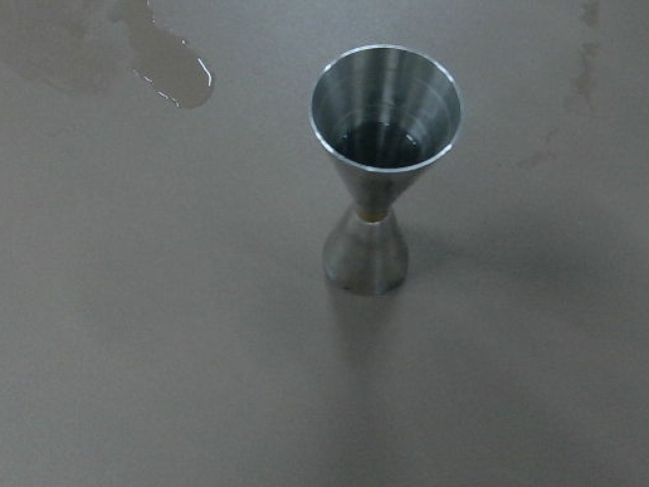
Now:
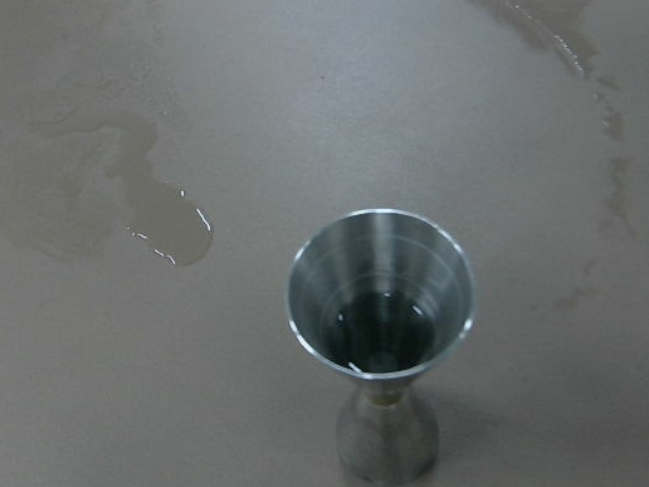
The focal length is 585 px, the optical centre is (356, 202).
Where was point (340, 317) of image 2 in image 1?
[346, 137]
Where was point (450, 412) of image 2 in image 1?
[420, 243]
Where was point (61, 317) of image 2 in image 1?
[74, 145]
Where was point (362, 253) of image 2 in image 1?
[368, 84]
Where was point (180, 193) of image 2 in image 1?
[182, 41]
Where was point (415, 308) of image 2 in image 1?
[407, 136]
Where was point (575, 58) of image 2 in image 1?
out of view
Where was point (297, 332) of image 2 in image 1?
[317, 134]
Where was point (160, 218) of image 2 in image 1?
[164, 63]
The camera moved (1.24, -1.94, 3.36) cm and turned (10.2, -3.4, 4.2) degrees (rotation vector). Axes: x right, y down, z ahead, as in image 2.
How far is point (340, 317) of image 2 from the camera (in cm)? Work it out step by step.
In image 1: (346, 137)
Lens distortion: small
Corrected for the turn = (346, 137) rotated by (-10.2, 3.4, -4.2) degrees = (380, 241)
Shift in y = 241 - 317 = -76 px
Pixels from centre = 241 - 202 = 39 px
Depth = (focal length * move down - pixels from centre * move ahead) / shift = (585 * (-1.94) - 39 * 3.36) / (-76) = (-1134.9 - 131.04) / (-76) = -1265.94 / (-76) = 16.7 cm
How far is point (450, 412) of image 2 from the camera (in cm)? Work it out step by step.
In image 1: (420, 243)
Lens distortion: small
Corrected for the turn = (420, 243) rotated by (-10.2, 3.4, -4.2) degrees = (465, 345)
Shift in y = 345 - 412 = -67 px
Pixels from centre = 345 - 202 = 143 px
Depth = (focal length * move down - pixels from centre * move ahead) / shift = (585 * (-1.94) - 143 * 3.36) / (-67) = (-1134.9 - 480.48) / (-67) = -1615.38 / (-67) = 24.1 cm
